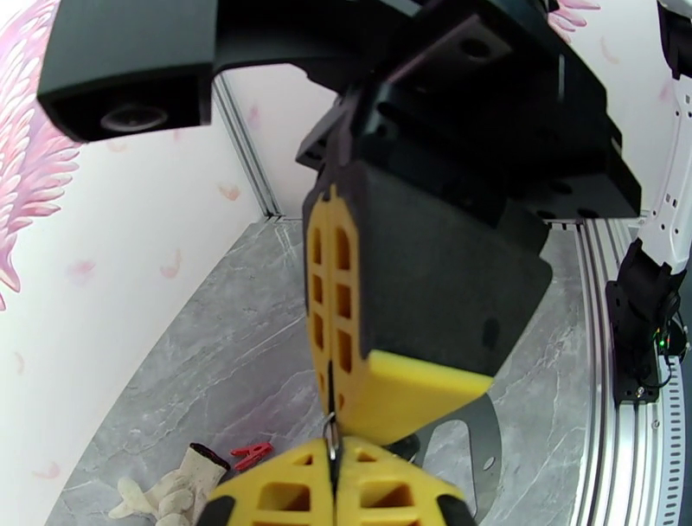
the beige glove offset above or below gripper aim (wrist camera) = Down: 31.5 centimeters.
sideways offset of the beige glove from fingertips = Left: 19.7 centimeters.
tool tip to the beige glove along axis = 11.4 centimeters.
